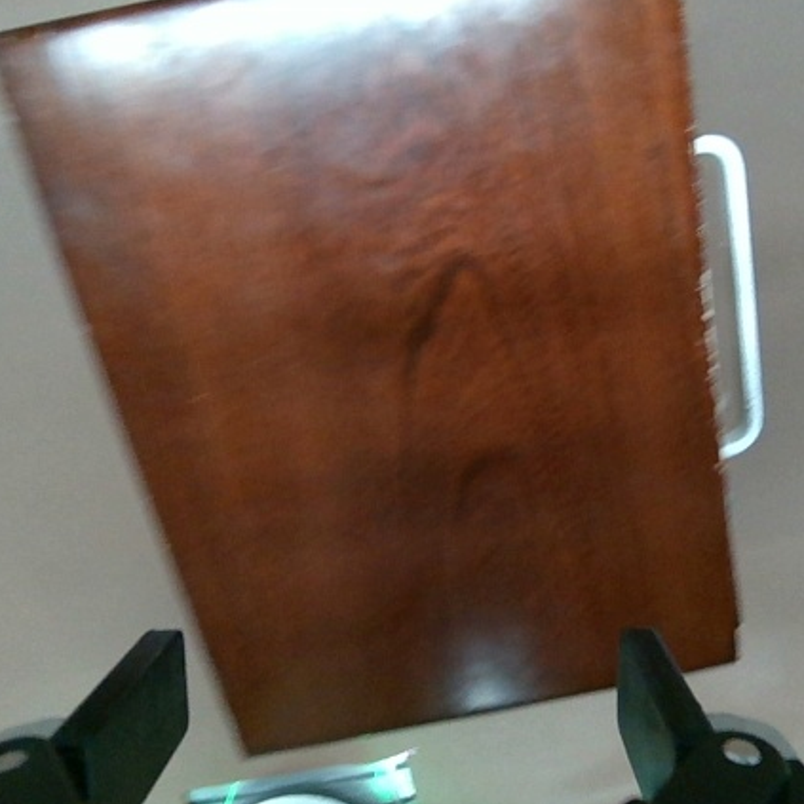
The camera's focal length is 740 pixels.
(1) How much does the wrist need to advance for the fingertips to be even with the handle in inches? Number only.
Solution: 13.6
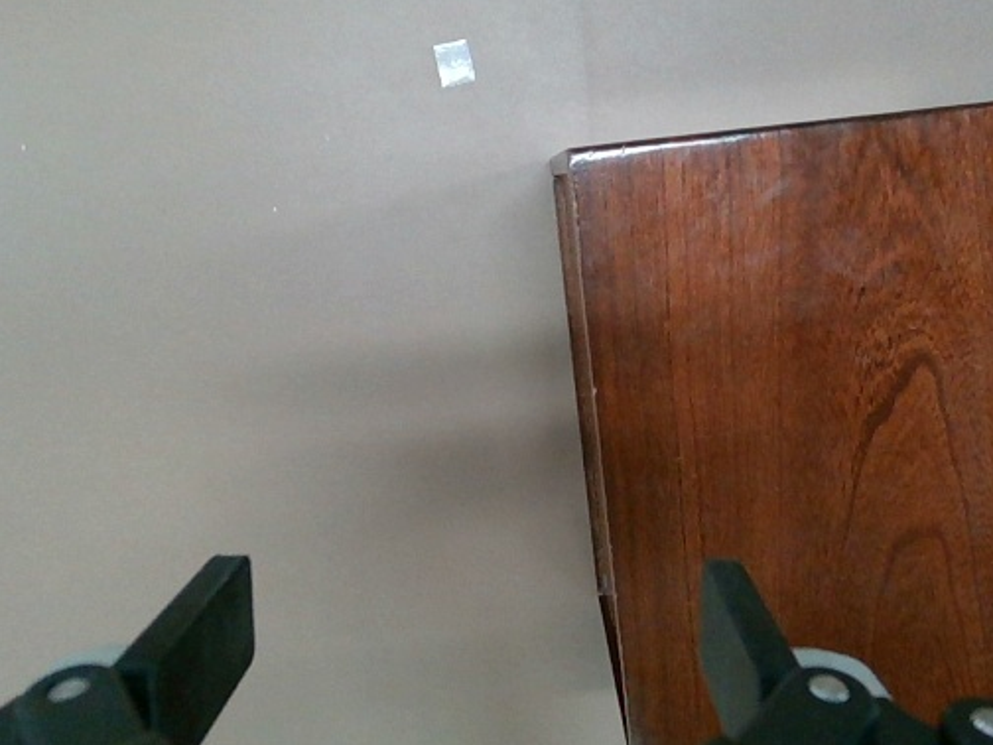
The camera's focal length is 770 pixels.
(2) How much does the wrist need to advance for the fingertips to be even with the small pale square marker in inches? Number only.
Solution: 15.5
